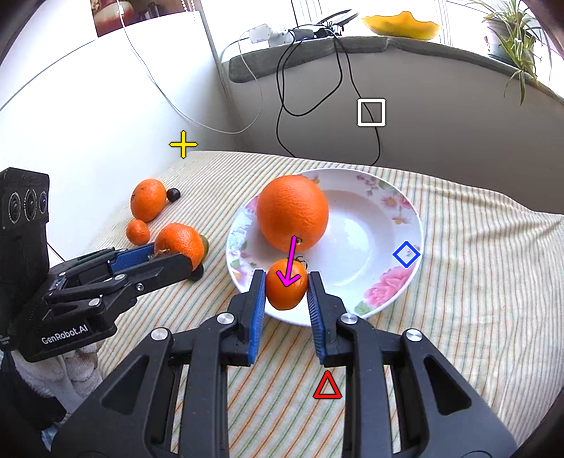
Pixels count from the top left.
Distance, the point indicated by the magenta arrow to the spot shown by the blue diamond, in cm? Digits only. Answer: 10.6
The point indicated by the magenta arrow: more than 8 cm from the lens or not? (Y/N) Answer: Y
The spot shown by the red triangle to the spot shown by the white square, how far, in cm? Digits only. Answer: 48.0
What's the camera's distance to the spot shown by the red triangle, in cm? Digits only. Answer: 12.0
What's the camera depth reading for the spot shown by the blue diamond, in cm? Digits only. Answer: 15.3
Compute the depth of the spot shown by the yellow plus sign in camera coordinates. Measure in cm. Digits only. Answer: 49.1
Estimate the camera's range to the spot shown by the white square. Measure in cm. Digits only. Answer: 40.0
